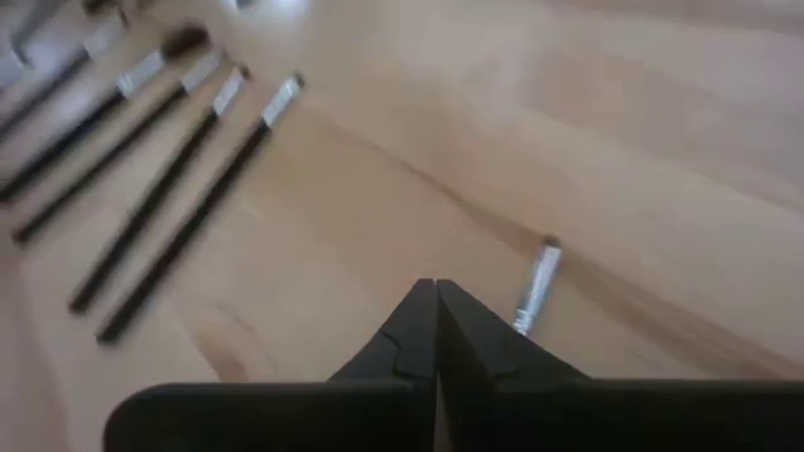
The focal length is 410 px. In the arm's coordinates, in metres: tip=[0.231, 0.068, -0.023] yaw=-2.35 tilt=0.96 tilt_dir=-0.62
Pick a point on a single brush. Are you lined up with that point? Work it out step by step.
Single brush: pixel (538, 291)
Going straight down, the gripper lands at: (438, 298)
Offset right in the picture ~ 0.026 m
Offset up in the picture ~ 0.001 m
Picture right, in the arm's axes = (cos(yaw), sin(yaw)) = (cos(-2.35), sin(-2.35)) = (-0.703, -0.711)
Picture up, in the arm's axes = (-sin(yaw), cos(yaw)) = (0.711, -0.703)
Move = offset right * picture right + offset up * picture up = 0.026 * (-0.703, -0.711) + 0.001 * (0.711, -0.703) = (-0.018, -0.019) m
Target = tip + move = (0.231, 0.068) + (-0.018, -0.019) = (0.213, 0.049) m
Length of the move = sqrt((-0.018)**2 + (-0.019)**2) = 0.026 m
Lined up (within 0.02 m)? 0.026 >= 0.02, so no
